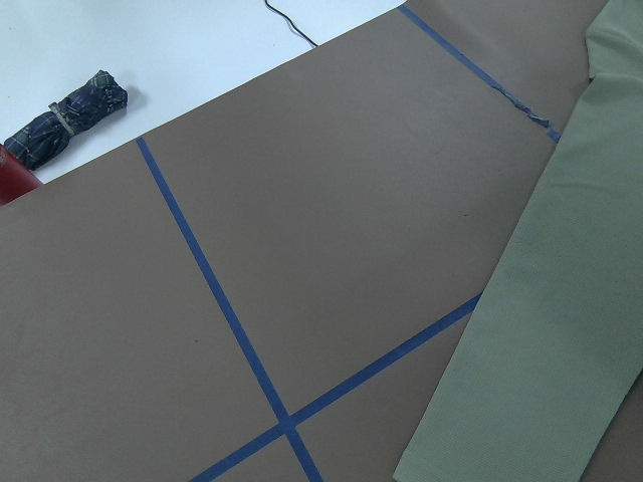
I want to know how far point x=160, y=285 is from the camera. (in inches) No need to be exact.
19 inches

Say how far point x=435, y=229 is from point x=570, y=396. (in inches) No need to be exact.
8 inches

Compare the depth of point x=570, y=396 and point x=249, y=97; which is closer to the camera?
Point x=570, y=396

